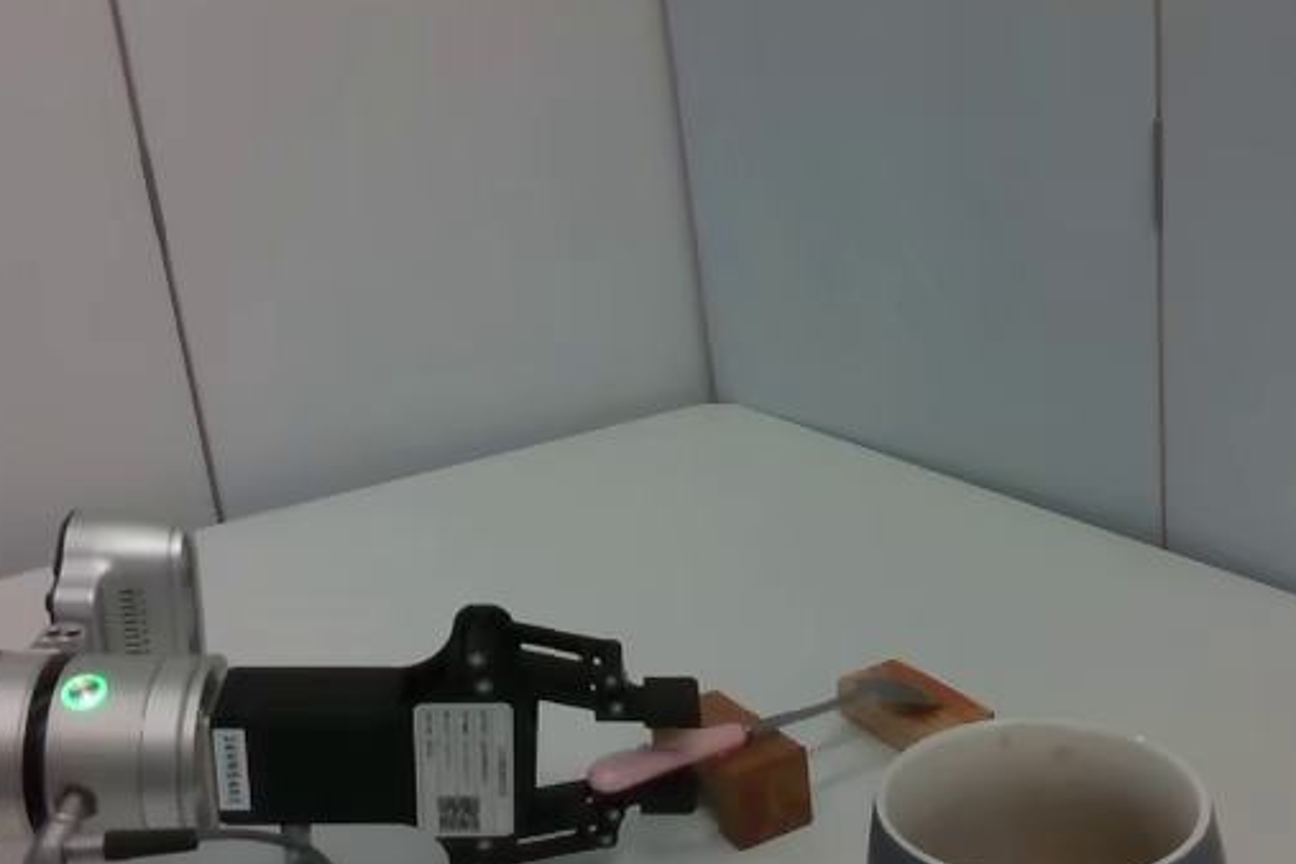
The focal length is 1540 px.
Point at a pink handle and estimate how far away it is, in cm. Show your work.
Location: (624, 770)
Opposite edges: (588, 783), (745, 729)
Apparent size = √((745 - 588)² + (783 - 729)²) = 166 px
True size ≈ 5.8 cm
Distance from the camera = focal length × true size / apparent size = 1540 × 5.8 / 166 = 53.8 cm
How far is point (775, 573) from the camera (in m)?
0.758
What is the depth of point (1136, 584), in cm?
70.5
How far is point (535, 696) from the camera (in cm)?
48.1
